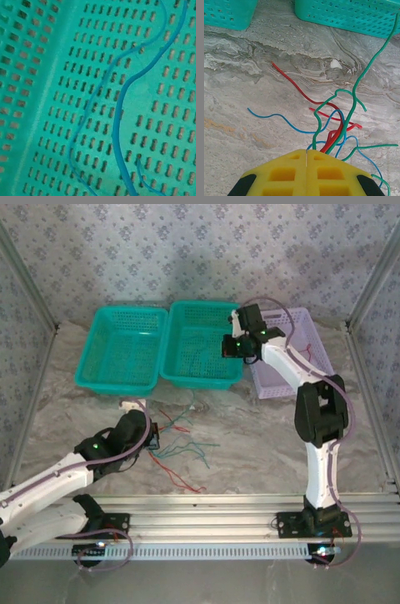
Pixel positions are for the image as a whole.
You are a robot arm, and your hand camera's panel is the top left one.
How far from the surface at (62, 106) is the surface at (89, 73) (mm)?
40 mm.
Identify whichever of the surface at (38, 121) and the surface at (169, 83) lies farther from the camera.
The surface at (38, 121).
Depth of the surface at (82, 170) from the viewer (mm)?
245 mm.
How far away from the viewer does the surface at (67, 67) sit (mm)?
281 mm.
the depth at the surface at (62, 106) (mm)?
270 mm.
Where along the depth axis is the surface at (89, 73), counting from the camera (mm)?
268 mm.
What's the depth of the surface at (43, 55) in this frame (mm)?
279 mm.
